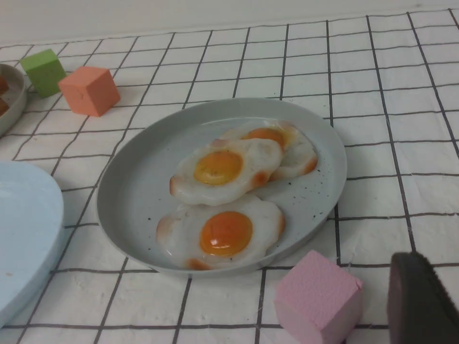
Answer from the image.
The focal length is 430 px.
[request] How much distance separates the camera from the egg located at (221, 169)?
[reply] 32.5 cm from the camera.
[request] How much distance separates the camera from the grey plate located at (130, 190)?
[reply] 34.3 cm from the camera.
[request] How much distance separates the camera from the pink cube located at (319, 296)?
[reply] 22.2 cm from the camera.
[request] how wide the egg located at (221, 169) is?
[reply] I'd estimate 8.8 cm.
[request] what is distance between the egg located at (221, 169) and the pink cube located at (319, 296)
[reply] Close to 13.9 cm.
